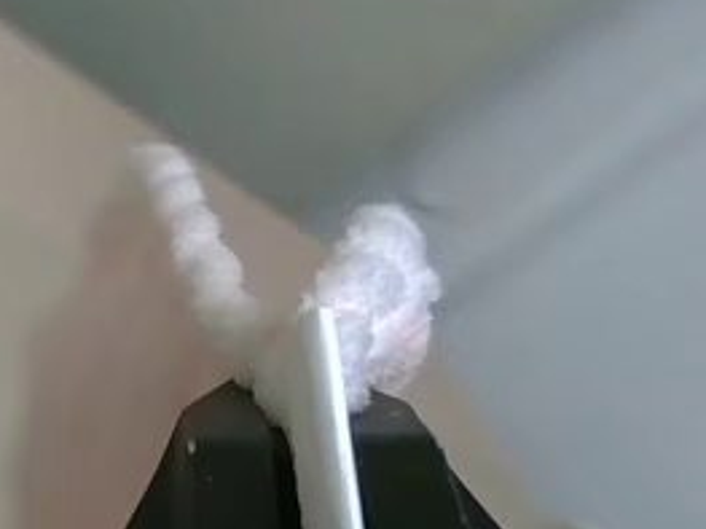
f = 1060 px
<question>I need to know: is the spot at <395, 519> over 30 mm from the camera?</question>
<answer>Yes</answer>
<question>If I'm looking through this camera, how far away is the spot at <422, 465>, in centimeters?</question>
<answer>~7.5 cm</answer>
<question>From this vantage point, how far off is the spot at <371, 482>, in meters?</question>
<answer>~0.073 m</answer>
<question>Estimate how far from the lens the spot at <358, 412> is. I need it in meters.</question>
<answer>~0.081 m</answer>
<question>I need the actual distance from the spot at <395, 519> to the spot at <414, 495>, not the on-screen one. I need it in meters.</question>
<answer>~0.003 m</answer>
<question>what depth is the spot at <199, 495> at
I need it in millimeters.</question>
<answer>~69 mm</answer>
